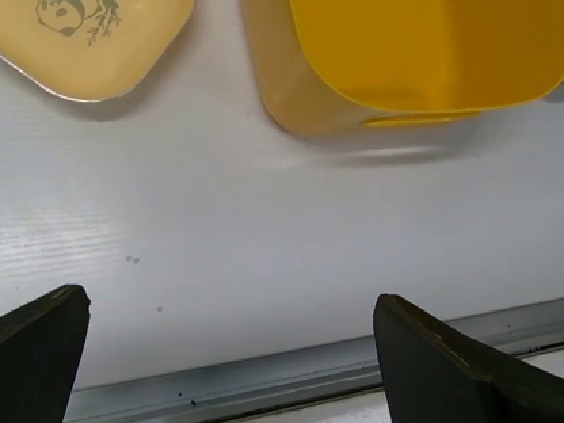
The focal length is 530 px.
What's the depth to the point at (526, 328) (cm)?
47.8 cm
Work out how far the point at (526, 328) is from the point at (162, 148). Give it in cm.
35.1 cm
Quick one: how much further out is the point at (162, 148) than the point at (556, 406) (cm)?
31.9 cm
